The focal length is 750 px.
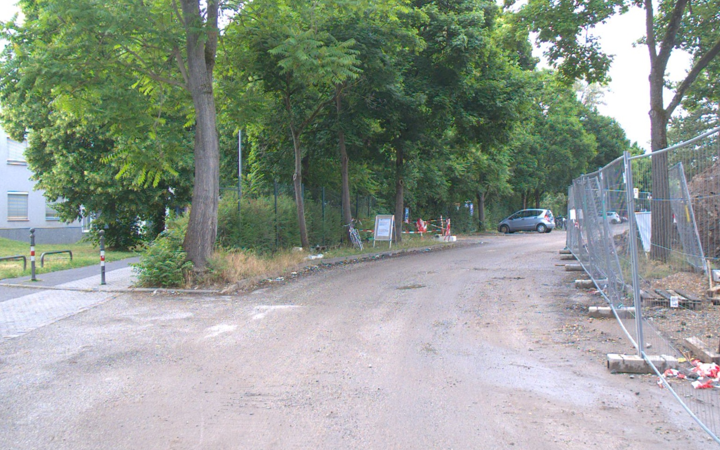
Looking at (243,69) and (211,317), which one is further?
(243,69)

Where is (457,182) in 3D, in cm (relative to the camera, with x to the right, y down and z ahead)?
(583, -243, 4480)

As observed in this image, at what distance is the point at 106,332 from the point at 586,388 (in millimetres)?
6072

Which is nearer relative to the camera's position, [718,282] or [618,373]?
[618,373]

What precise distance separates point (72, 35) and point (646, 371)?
13.0 metres

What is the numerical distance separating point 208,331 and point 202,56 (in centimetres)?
649

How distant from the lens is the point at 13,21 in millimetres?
14866

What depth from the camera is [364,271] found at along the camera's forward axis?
1807 cm

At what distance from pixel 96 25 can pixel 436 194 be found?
31747 mm

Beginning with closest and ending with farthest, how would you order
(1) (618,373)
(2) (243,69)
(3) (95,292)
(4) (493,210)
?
1. (1) (618,373)
2. (3) (95,292)
3. (2) (243,69)
4. (4) (493,210)

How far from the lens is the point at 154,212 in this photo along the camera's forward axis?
33.3 metres

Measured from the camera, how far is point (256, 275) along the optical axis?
1524 centimetres

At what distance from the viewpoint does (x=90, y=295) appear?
13793 mm

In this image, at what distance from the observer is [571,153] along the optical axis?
6592 cm

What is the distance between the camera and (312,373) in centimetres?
731

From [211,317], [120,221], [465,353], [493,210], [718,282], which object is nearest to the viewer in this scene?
[465,353]

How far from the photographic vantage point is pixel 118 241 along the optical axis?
31.3 meters

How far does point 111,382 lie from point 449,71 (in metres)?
20.3

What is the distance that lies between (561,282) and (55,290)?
984cm

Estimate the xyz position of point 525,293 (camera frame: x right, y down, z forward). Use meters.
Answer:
(2.91, 1.15, 13.24)

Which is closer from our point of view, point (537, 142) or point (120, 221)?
point (120, 221)

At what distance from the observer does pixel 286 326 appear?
10077 millimetres

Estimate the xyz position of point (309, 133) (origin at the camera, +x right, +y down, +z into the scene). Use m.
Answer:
(-1.70, -2.92, 25.22)
